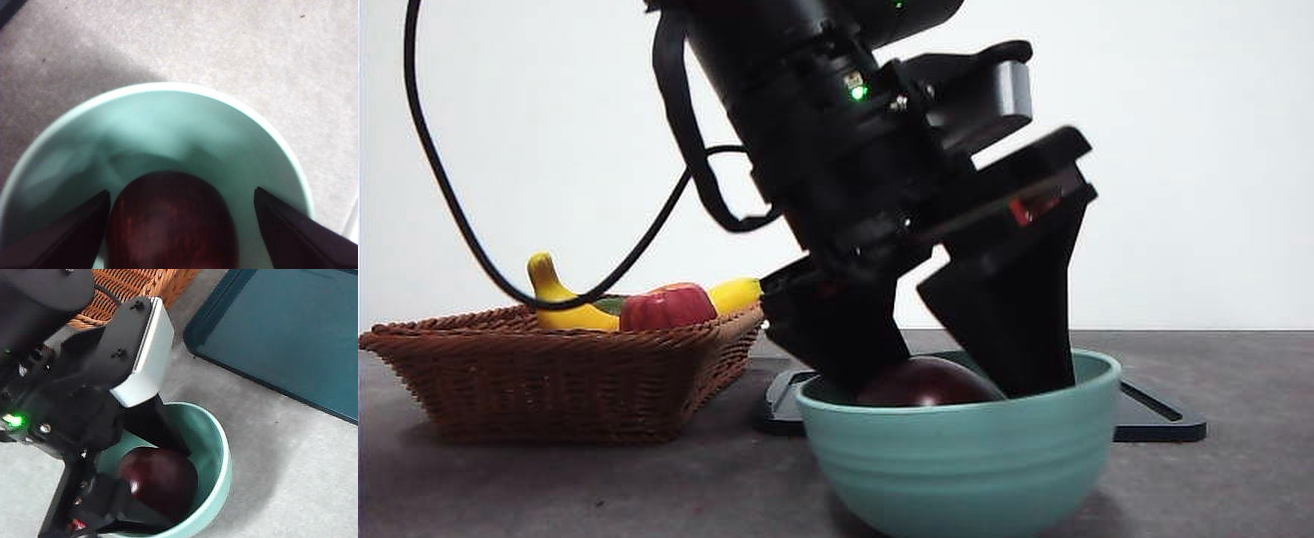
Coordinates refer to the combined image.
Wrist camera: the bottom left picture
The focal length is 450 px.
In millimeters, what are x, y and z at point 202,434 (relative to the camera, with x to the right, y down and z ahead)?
(19, 25, 369)

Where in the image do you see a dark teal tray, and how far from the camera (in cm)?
(347, 334), 42.0 cm

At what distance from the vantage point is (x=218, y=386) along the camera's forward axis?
44.4 cm

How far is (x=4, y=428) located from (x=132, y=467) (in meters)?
0.09

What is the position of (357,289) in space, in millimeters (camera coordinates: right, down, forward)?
(178, -114, 444)

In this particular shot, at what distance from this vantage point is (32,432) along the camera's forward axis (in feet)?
0.87

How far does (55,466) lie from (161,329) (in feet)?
0.81

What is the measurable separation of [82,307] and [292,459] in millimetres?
226

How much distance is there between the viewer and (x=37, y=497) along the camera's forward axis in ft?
1.46

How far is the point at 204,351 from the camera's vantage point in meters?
0.47

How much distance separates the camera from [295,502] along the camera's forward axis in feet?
1.17

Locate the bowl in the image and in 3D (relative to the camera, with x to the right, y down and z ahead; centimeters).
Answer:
(214, 450), at (2.9, 3.8, 36.7)

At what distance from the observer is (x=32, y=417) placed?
261mm

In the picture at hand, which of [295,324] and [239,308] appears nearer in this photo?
[295,324]

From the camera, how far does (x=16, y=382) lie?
9.98 inches

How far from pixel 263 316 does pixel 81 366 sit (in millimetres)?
258

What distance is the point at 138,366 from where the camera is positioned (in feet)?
0.80

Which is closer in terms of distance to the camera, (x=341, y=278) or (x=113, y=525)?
(x=113, y=525)

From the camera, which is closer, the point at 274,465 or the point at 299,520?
the point at 299,520

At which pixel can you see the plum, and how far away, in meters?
(158,480), 0.325 meters
